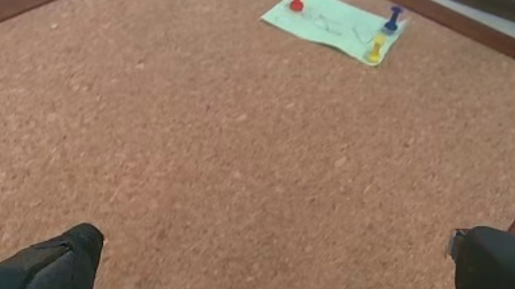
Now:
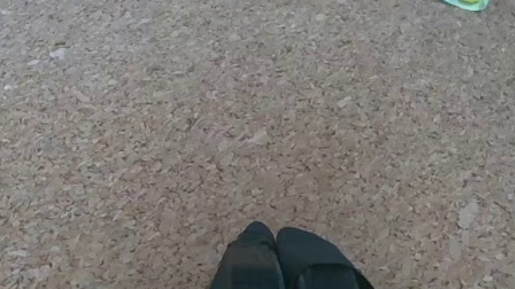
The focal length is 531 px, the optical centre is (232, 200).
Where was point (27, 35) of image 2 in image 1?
[123, 54]
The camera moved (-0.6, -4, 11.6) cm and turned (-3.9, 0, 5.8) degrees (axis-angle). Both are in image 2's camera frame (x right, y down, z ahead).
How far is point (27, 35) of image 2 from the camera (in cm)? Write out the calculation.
In image 1: (123, 54)
Lens distortion: small
Without the rotation = (123, 54) rotated by (3.9, 0, -5.8) degrees = (104, 27)
Shift in x = 104 - 27 = 77 px
Pixels from centre = 104 - 232 = -128 px
Depth = (focal length * move right - pixels from centre * move ahead) / shift = (531 * (-0.6) - (-128) * 11.6) / 77 = (-318.6 - (-1484.8)) / 77 = 1166.2 / 77 = 15.1 cm
